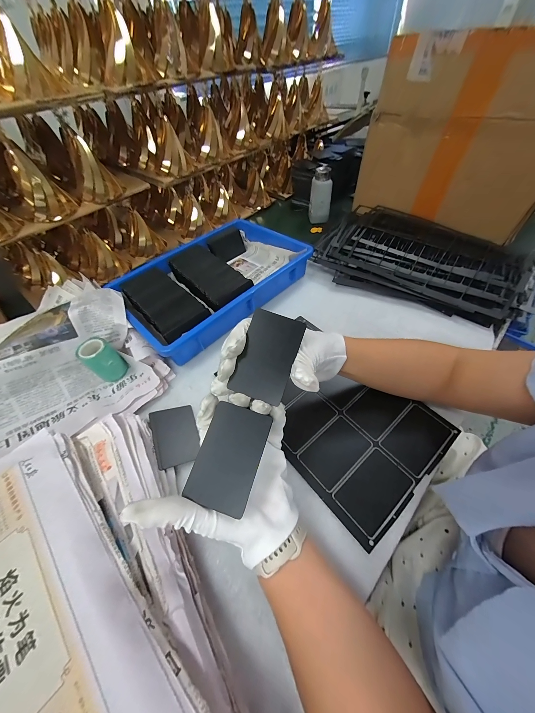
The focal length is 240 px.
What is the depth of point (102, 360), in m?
0.366
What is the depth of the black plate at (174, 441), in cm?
33.8
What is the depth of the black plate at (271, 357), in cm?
23.8
